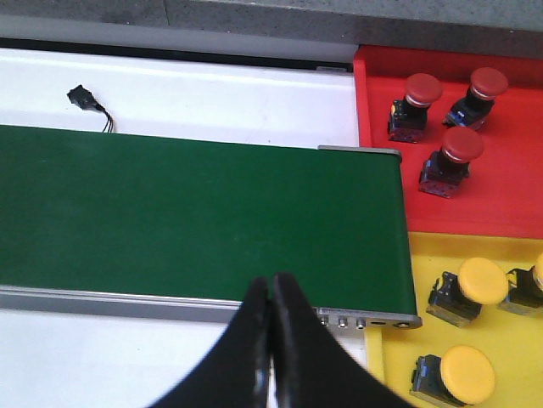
<question>With pixel columns counted from the left edge, is the yellow tray seen at [400, 375]'s column minus the centre column positive or negative?</question>
<answer>positive</answer>
<question>Suppose two grippers wait at opposite side edges of the image. Which one, left or right, has the shorter reach to the red tray seen at [510, 195]?</question>
<answer>right</answer>
